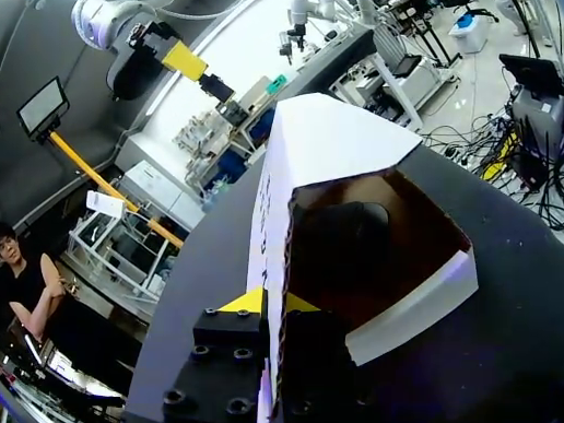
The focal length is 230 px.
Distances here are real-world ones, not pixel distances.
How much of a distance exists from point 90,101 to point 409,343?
4.865 m

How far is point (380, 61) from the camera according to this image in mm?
1105

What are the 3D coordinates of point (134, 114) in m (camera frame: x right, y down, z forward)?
(-3.185, -2.117, 3.962)

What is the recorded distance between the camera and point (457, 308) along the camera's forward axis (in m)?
0.085

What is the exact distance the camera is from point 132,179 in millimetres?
3563

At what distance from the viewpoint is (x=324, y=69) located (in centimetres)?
107.4

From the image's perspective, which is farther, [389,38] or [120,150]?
[120,150]

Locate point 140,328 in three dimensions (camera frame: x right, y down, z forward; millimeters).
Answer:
(-2522, 2150, 3209)

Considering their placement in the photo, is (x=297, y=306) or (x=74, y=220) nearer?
(x=297, y=306)

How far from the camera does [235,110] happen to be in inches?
159.38

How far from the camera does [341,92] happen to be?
84.61 inches

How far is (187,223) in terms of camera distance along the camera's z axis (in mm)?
4013

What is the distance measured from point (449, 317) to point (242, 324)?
10.1 cm

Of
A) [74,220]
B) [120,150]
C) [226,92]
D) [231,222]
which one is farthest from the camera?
[120,150]

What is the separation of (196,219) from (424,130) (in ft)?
13.346

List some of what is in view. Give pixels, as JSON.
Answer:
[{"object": "white panel", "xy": [326, 140]}]

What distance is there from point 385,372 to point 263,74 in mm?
4913

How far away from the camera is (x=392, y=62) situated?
140.7 centimetres
